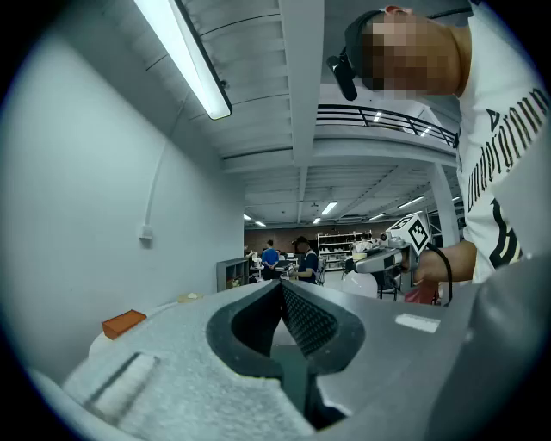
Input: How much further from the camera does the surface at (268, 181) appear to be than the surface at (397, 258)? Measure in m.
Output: about 2.53 m
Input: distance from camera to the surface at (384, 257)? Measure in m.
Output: about 0.21 m
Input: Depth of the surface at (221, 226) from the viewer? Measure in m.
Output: about 1.86 m
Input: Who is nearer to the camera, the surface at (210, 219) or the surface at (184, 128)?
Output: the surface at (184, 128)
